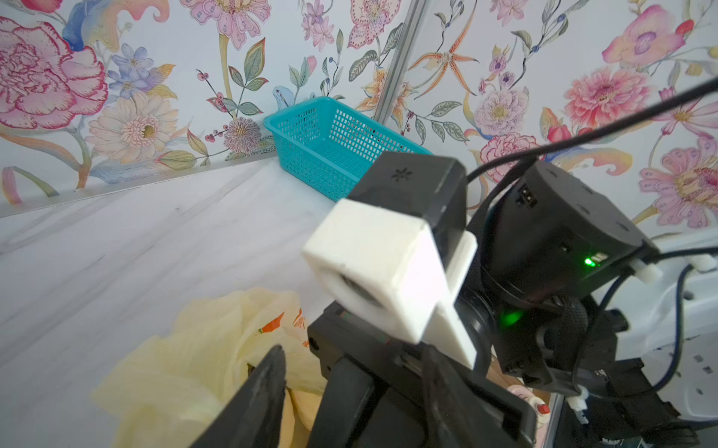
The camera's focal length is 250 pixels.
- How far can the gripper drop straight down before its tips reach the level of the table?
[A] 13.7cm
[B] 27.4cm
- [B] 27.4cm
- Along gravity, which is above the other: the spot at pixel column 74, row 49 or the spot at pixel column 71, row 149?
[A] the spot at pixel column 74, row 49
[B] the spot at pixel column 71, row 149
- [A] the spot at pixel column 74, row 49
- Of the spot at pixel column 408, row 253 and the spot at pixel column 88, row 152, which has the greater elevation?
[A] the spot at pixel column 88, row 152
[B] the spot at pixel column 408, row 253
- [B] the spot at pixel column 408, row 253
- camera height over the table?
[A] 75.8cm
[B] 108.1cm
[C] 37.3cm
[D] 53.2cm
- [C] 37.3cm
